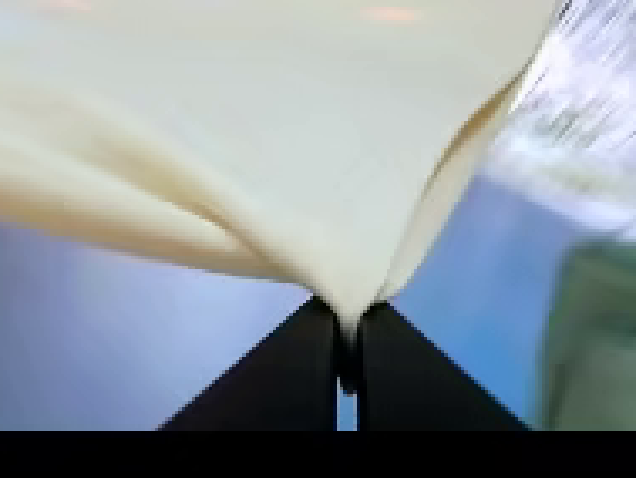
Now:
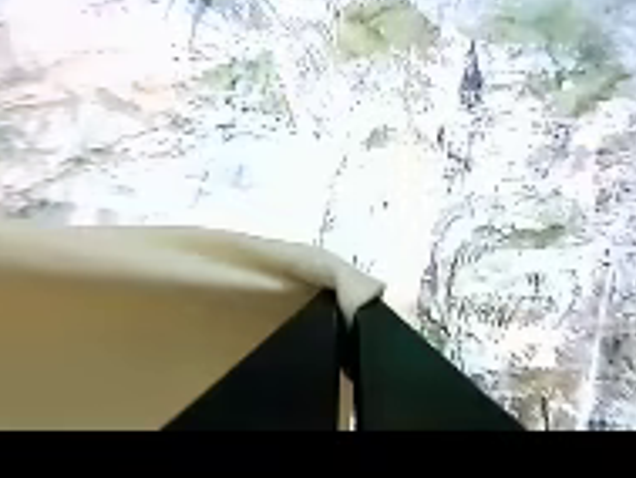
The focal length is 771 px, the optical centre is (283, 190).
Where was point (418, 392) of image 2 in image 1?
on the gripper
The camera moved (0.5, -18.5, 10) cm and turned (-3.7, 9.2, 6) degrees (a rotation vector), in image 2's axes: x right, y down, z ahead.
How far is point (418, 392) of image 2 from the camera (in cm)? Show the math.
In image 1: it moves with the camera, so can't triangulate
Estimated depth ≈ 11.5 cm
